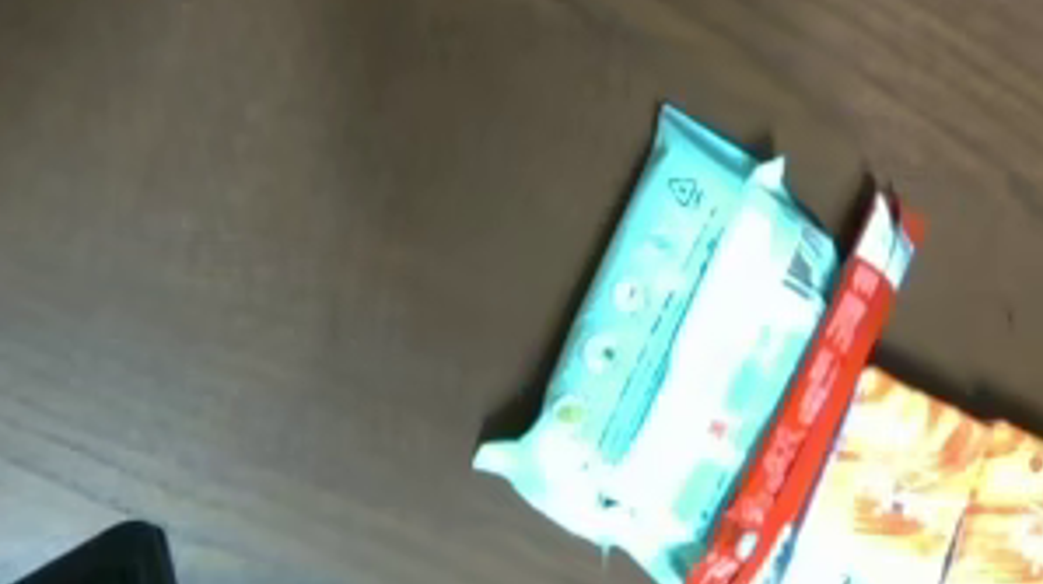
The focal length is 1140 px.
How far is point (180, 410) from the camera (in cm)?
31.2
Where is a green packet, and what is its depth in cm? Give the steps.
Location: (705, 302)
Edges: (574, 529), (773, 163)
Size in pixels = √((773 - 574)² + (529 - 163)²) = 417 px
Real size ≈ 12.7 cm
Distance = focal length · real size / size in pixels = 1140 · 12.7 / 417 = 34.7 cm
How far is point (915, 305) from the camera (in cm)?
38.7
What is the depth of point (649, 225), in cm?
34.1
